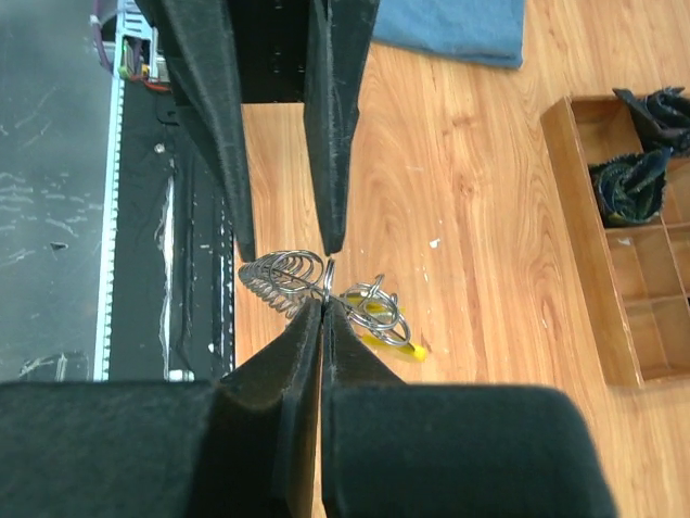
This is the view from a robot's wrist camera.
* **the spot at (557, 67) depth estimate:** 22.8 in
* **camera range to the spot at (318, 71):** 5.4 in
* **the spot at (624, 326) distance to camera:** 18.0 in
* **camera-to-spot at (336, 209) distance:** 5.3 in
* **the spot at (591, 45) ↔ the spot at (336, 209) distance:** 25.7 in
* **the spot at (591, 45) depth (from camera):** 23.6 in
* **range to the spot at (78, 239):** 16.5 in
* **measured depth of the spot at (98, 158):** 17.3 in
